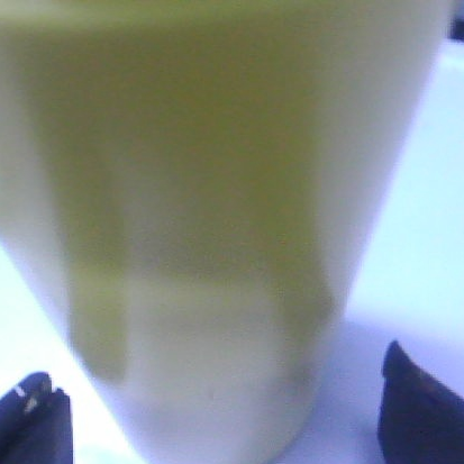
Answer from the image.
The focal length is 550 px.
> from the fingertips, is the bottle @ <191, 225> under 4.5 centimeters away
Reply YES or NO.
NO
